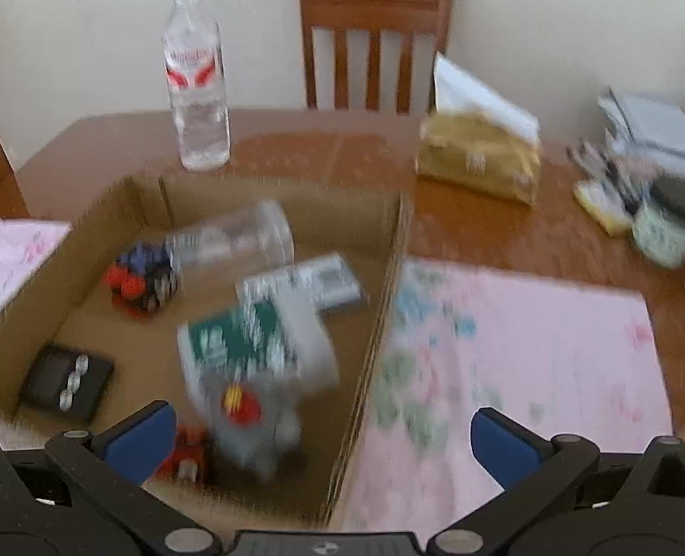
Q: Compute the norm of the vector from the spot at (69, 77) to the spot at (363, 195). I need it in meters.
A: 1.491 m
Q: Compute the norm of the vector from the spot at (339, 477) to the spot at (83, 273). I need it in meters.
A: 0.275 m
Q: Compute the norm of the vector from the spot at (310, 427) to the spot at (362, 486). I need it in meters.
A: 0.047 m
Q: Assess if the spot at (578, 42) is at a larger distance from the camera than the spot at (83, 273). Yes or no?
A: yes
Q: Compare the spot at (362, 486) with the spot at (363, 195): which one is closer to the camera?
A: the spot at (362, 486)
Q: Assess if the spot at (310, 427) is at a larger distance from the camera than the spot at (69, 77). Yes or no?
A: no
